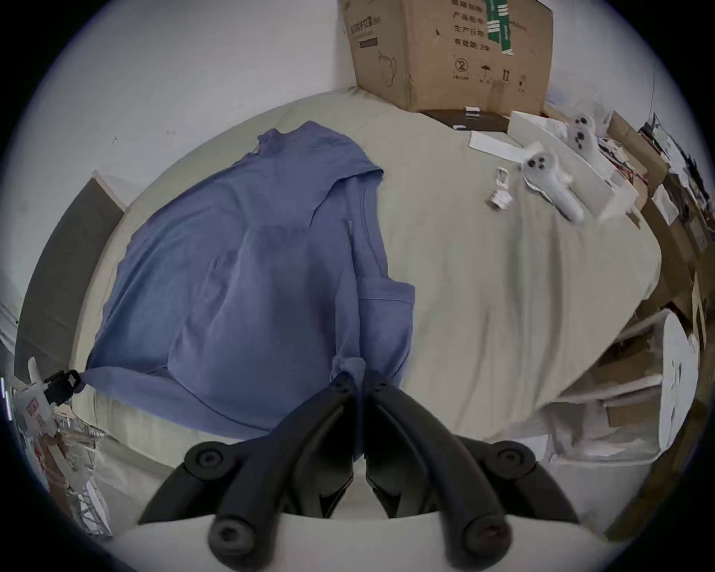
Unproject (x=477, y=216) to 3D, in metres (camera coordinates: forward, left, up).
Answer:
(0.204, -0.134, 0.079)

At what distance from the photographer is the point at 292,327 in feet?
0.555

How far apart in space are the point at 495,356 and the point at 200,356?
0.265 meters

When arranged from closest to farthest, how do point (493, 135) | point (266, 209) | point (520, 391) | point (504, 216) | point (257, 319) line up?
point (520, 391), point (257, 319), point (504, 216), point (266, 209), point (493, 135)

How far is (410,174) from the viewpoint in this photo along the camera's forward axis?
0.253 meters

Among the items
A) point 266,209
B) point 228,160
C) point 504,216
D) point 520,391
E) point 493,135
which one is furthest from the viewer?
point 228,160

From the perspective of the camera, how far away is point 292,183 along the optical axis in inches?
10.78

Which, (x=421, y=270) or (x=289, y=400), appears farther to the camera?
(x=421, y=270)

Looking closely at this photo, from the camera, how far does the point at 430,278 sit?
177 millimetres

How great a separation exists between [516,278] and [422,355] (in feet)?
0.386

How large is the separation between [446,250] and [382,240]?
6.3cm

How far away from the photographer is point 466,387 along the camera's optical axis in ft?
0.430

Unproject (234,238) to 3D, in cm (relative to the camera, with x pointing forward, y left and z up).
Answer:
(23.4, 15.4, 6.0)

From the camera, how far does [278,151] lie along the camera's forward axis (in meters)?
0.331

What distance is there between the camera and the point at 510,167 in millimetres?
244

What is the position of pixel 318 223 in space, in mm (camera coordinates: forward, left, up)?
(229, 44, 70)

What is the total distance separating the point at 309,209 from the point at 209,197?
21.2cm

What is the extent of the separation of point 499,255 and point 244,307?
25.2cm

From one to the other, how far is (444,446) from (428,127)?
0.483m

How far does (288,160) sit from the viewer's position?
0.310 metres

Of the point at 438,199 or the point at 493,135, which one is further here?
the point at 493,135

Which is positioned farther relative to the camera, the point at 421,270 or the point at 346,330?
the point at 421,270

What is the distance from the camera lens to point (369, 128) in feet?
1.160
